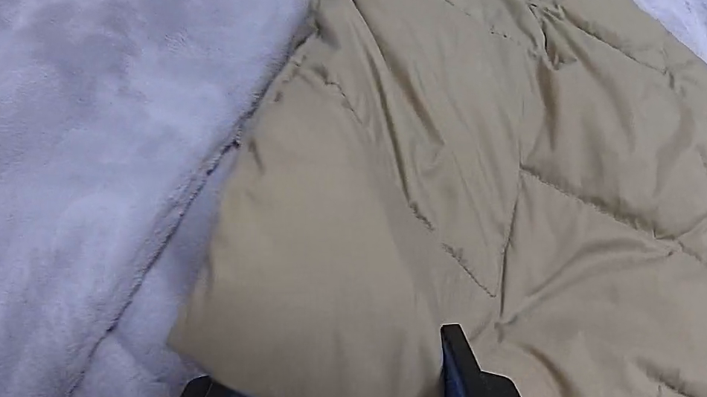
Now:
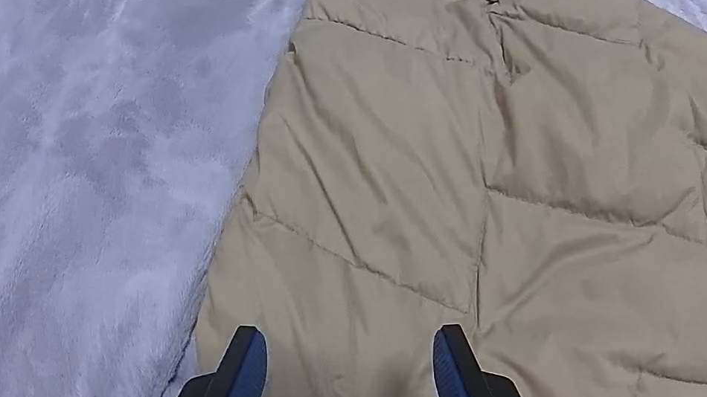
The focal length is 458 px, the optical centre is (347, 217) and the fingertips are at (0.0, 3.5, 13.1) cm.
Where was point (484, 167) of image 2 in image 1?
[521, 145]
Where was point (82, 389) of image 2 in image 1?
out of view
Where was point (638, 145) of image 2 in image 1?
[666, 160]
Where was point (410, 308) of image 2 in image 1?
[445, 275]
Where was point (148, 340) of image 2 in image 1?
[89, 274]
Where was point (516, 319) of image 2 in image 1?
[540, 312]
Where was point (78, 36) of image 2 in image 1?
out of view
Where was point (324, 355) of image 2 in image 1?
[351, 311]
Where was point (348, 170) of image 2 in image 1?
[402, 105]
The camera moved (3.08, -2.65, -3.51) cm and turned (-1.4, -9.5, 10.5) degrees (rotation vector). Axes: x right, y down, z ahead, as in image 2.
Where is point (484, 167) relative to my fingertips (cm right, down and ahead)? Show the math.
Same point in image 1: (521, 145)
Lens distortion: small
Without the rotation = (521, 145) rotated by (1.4, 9.5, -10.5) degrees = (596, 87)
Disparity in x = 596 - 484 = 112 px
Pixels from centre = 596 - 347 = 249 px
Depth = (focal length · move right - pixels from centre · move ahead) / disparity = (458 · 3.08 - 249 · (-3.51)) / 112 = (1410.64 - (-873.99)) / 112 = 2284.63 / 112 = 20.4 cm
Right of the camera ≈ 6.3 cm
Down from the camera ≈ -2.3 cm
Offset = (right, down, depth) - fingertips = (6.3, -2.3, 20.4) - (0.0, 3.5, 13.1) = (6.3, -5.8, 7.3) cm
Between the fingers? no
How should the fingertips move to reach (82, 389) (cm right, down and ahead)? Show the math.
Same point in image 1: out of view, so can't triangulate
Depth by eye ≈ 18.0 cm
Right of the camera ≈ -12.7 cm
Down from the camera ≈ 8.2 cm
Offset = (right, down, depth) - fingertips = (-12.7, 8.2, 18.0) - (0.0, 3.5, 13.1) = (-12.7, 4.7, 4.9) cm
Between the fingers? no
